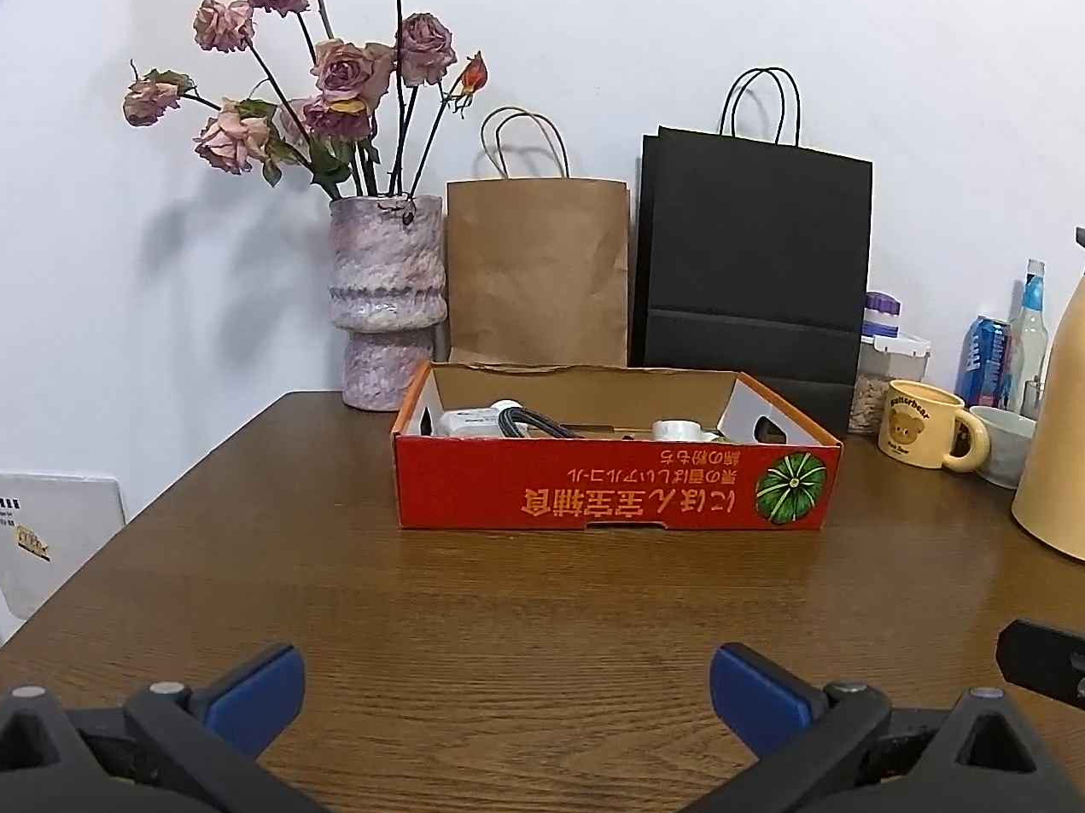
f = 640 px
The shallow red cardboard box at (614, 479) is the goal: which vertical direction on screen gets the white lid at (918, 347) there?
Down.
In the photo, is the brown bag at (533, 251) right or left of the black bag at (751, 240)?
Left.
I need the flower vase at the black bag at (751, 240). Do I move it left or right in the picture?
Right.
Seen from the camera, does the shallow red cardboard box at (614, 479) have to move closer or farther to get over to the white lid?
Farther.
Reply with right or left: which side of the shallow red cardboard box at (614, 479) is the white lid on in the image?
Right.
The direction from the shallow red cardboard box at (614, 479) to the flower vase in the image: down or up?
Up.
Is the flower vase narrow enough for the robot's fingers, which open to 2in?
No.
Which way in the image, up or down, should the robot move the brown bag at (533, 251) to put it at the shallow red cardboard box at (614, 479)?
Down.
